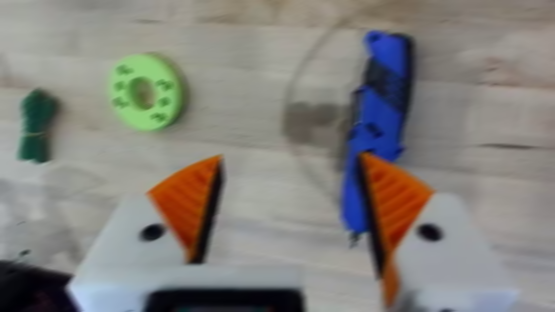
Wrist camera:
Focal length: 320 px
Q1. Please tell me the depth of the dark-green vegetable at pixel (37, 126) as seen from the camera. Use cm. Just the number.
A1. 41.0

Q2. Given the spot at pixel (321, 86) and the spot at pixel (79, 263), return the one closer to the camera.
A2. spot at pixel (321, 86)

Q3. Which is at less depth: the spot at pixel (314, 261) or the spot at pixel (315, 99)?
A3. spot at pixel (315, 99)

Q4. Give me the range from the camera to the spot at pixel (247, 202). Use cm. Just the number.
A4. 40.1

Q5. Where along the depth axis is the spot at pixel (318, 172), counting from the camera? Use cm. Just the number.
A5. 37.1

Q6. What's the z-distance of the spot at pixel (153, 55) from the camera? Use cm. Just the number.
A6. 35.6

